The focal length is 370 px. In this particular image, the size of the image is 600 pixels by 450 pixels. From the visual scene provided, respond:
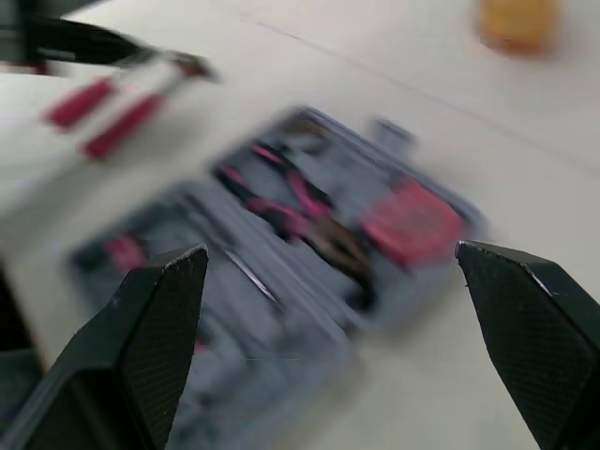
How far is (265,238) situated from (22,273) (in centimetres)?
21.1

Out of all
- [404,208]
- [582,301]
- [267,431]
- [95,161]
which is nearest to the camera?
[582,301]

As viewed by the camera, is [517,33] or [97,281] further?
[517,33]

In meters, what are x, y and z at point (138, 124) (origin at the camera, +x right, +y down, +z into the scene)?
(-0.175, -0.111, 0.395)

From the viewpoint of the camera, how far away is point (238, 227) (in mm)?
272

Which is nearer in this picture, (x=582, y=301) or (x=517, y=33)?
(x=582, y=301)

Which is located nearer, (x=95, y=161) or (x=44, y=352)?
(x=44, y=352)

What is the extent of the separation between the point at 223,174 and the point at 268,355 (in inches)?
6.27

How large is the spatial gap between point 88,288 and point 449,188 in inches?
10.75

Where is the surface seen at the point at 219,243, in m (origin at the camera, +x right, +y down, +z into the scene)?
(-0.060, 0.013, 0.274)

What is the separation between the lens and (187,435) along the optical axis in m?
0.20

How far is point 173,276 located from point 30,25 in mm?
333

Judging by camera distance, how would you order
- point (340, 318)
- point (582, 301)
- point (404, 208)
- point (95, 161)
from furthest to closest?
point (95, 161) > point (404, 208) > point (340, 318) > point (582, 301)

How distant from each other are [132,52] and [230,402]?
0.32 meters

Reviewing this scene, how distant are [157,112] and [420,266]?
0.33 meters

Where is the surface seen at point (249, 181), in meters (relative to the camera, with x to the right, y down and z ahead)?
(-0.041, -0.037, 0.306)

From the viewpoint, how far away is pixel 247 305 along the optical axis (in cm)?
23.7

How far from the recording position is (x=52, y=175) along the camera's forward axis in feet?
1.21

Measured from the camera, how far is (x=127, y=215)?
29.2 centimetres

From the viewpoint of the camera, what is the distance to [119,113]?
1.365 ft

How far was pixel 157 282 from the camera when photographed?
0.07 meters

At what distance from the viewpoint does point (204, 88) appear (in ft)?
1.38

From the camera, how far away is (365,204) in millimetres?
270
